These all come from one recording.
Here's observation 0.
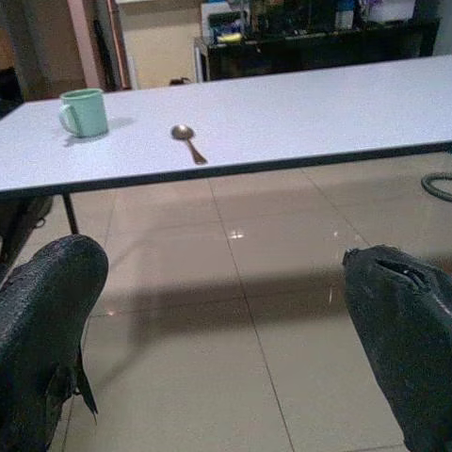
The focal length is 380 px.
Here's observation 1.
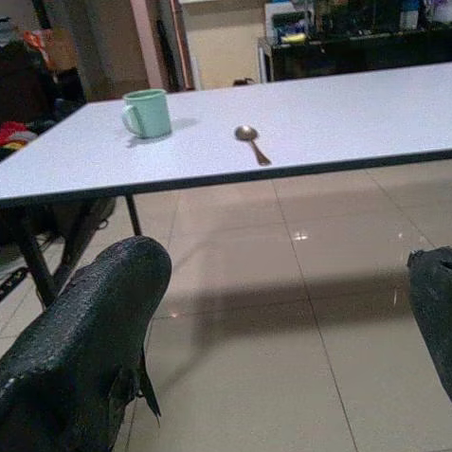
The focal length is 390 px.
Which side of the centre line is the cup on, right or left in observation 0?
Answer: left
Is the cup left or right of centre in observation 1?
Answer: left
